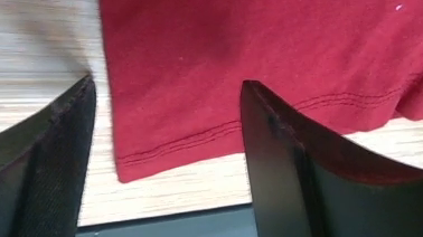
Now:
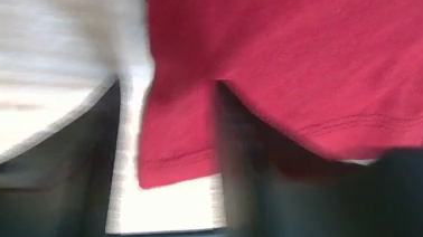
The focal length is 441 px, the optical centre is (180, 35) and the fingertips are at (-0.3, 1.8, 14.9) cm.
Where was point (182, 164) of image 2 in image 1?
[158, 154]
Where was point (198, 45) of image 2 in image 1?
[159, 39]
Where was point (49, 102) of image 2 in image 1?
[4, 102]
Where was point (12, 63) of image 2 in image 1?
out of view
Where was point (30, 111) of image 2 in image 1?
out of view
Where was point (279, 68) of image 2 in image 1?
[247, 57]
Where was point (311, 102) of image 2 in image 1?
[282, 86]
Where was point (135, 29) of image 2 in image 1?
[90, 24]
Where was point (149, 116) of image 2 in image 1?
[121, 111]
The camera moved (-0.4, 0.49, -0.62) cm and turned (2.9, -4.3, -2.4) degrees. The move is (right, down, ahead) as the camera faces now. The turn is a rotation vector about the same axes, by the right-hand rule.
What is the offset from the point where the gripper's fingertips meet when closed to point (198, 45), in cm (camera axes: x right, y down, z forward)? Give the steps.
Same point in image 1: (159, 39)
Lens distortion: small
Corrected for the turn = (159, 39) rotated by (-2.9, 4.3, 2.4) degrees = (191, 61)
Shift in y = 61 - 45 = 16 px
Pixels from centre = 61 - 35 = 26 px
Depth = (focal length * move down - pixels from centre * move ahead) / shift = (441 * 0.49 - 26 * (-0.62)) / 16 = (216.09 - (-16.12)) / 16 = 232.21 / 16 = 14.5 cm
Right of the camera = (x - centre x) * depth / focal length = (198 - 180) * 14.5 / 441 = 0.6 cm
Down from the camera = (y - centre y) * depth / focal length = (45 - 35) * 14.5 / 441 = 0.3 cm
Offset = (right, down, depth) - fingertips = (0.6, 0.3, 14.5) - (-0.3, 1.8, 14.9) = (0.9, -1.5, -0.4) cm
Between the fingers? maybe
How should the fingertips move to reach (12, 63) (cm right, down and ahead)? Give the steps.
Same point in image 1: out of view, so can't triangulate
Depth by eye ~ 13.6 cm
Right of the camera = (x - centre x) * depth / focal length = (12 - 180) * 13.6 / 441 = -5.2 cm
Down from the camera = (y - centre y) * depth / focal length = (63 - 35) * 13.6 / 441 = 0.9 cm
Offset = (right, down, depth) - fingertips = (-5.2, 0.9, 13.6) - (-0.3, 1.8, 14.9) = (-4.9, -0.9, -1.3) cm
Between the fingers? maybe
